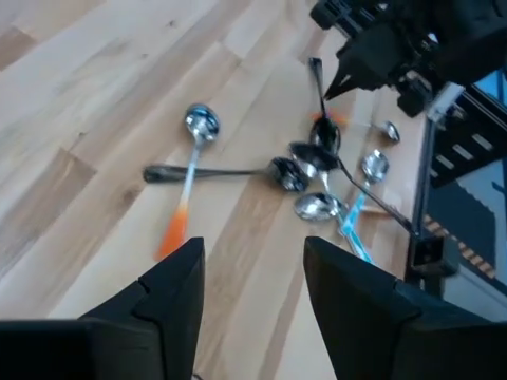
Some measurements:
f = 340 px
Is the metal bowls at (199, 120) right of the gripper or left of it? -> Left
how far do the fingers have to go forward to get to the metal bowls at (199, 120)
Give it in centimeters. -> 29.5 cm
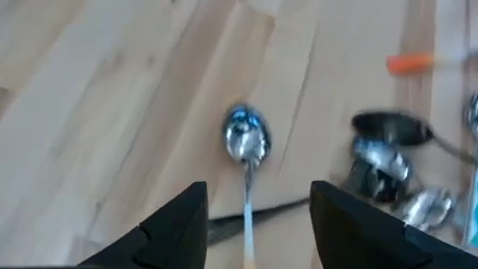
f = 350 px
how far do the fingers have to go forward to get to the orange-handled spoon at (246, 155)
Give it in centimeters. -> 16.9 cm
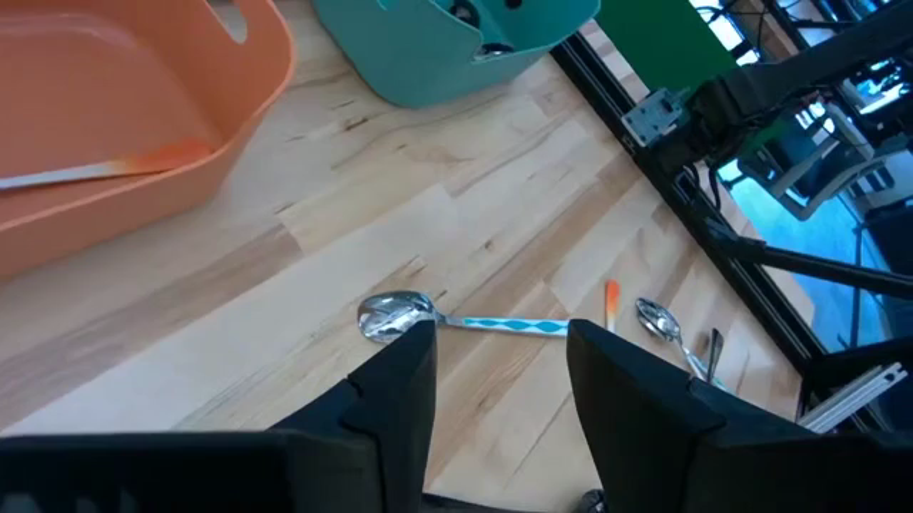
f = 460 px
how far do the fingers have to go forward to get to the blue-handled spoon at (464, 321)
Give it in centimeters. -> 23.9 cm
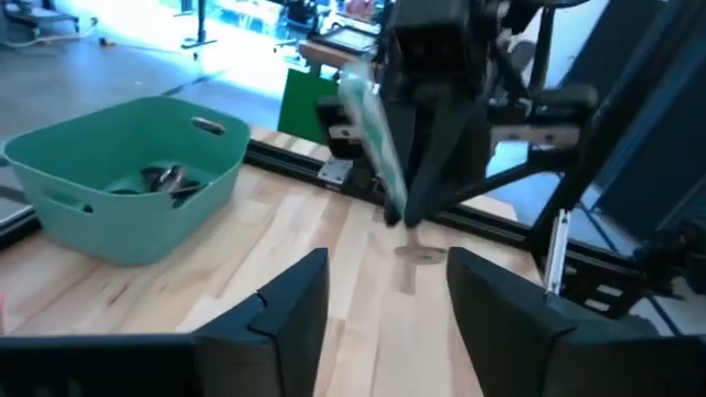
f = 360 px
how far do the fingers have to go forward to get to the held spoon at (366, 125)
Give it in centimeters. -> 5.0 cm
